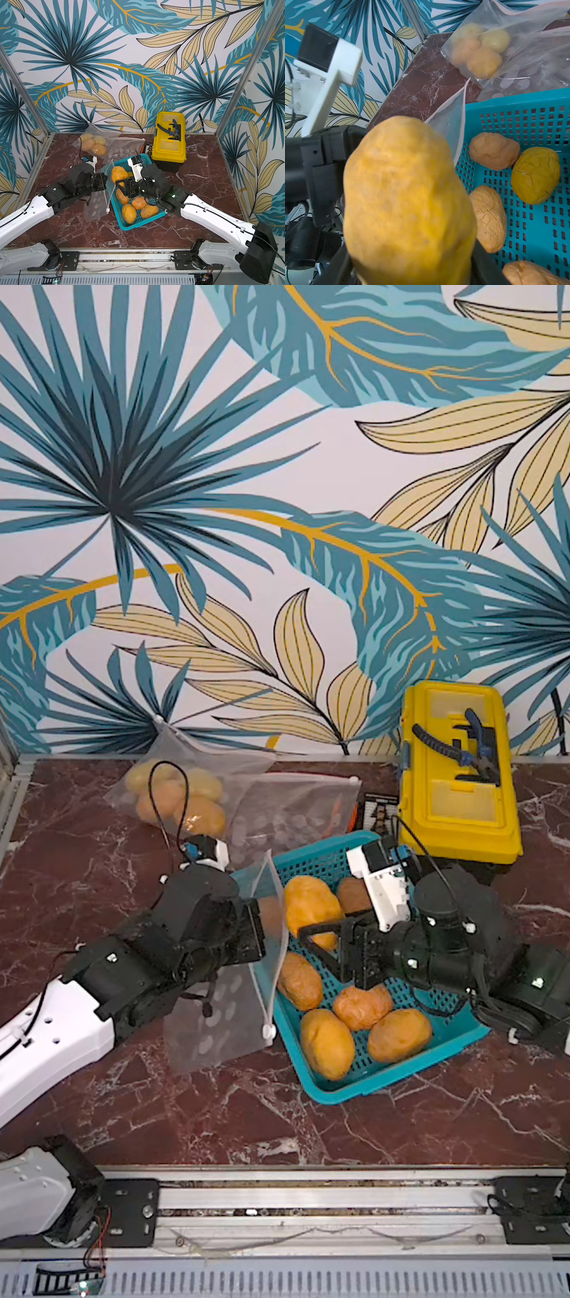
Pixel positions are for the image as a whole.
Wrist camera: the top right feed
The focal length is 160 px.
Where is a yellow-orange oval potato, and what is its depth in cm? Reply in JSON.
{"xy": [406, 197], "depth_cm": 6.2}
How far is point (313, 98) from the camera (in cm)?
14.4
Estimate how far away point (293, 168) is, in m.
0.132
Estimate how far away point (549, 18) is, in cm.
34.0
